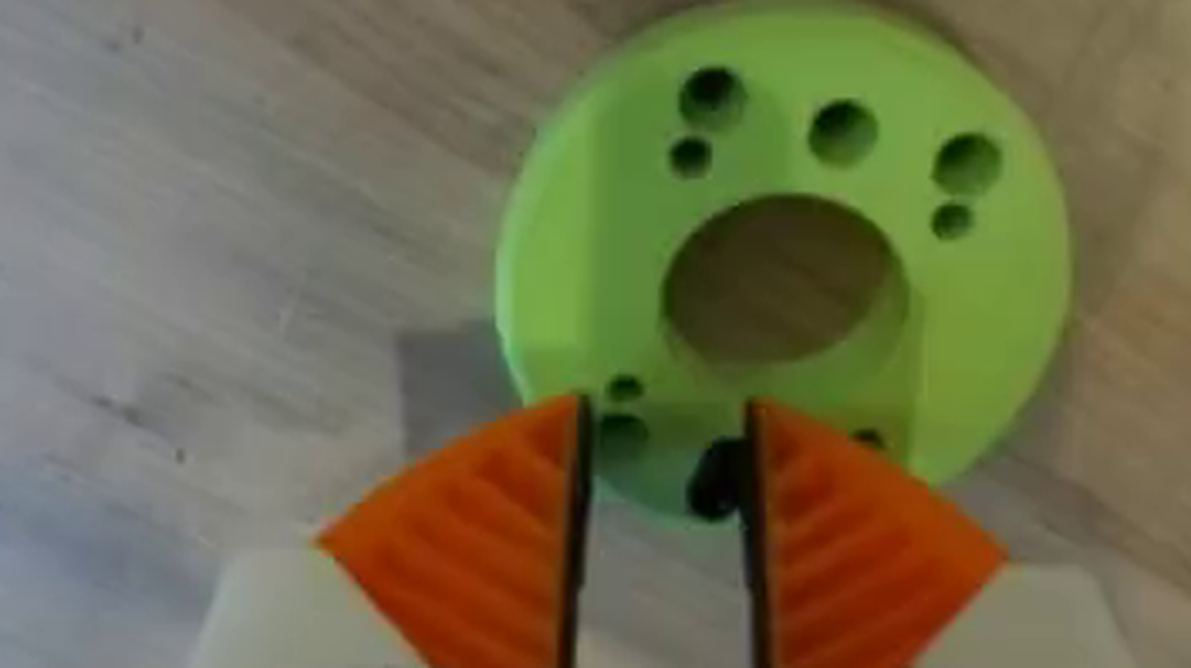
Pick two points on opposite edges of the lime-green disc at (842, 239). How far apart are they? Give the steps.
True size ≈ 9.5 cm
Opposite edges: (495, 296), (1065, 204)
Size in pixels = √((1065 - 495)² + (296 - 204)²) = 577 px
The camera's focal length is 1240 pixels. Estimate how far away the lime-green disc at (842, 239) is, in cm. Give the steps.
Depth = focal length · true size / size in pixels = 1240 · 9.5 / 577 = 20.4 cm
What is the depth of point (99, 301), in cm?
20.9
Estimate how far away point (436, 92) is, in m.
0.19
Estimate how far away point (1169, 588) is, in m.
0.24
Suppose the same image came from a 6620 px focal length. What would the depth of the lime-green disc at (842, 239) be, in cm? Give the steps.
Depth = focal length · true size / size in pixels = 6620 · 9.5 / 577 = 109.0 cm
